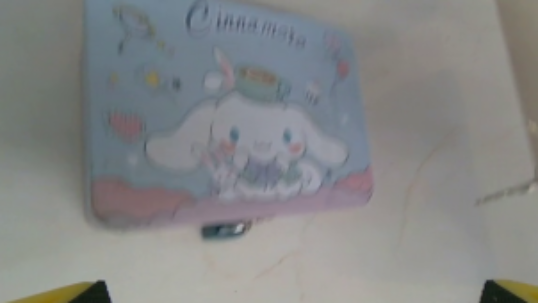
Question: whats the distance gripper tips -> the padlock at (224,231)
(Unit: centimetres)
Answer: 18.0 cm.

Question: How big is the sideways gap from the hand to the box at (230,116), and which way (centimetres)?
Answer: Left 3.4 cm.

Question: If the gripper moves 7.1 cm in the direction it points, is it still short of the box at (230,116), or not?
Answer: Yes.

